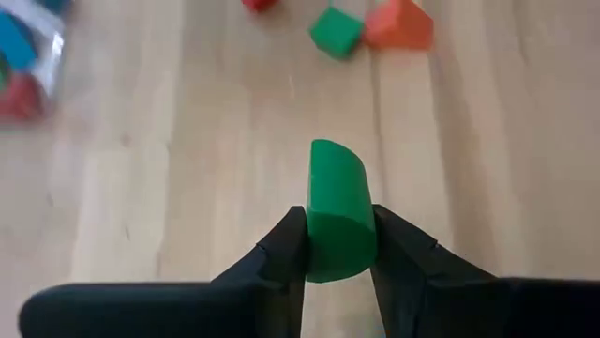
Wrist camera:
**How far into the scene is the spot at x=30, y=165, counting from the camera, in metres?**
It's 0.314 metres away.

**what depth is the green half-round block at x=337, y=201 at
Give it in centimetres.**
8.8 centimetres from the camera.

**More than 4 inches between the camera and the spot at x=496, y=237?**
yes

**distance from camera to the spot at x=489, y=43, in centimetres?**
Maybe 24.6 centimetres.

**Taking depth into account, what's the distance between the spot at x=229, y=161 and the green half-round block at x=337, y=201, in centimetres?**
Looks like 19.6 centimetres.

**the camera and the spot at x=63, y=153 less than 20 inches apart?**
yes

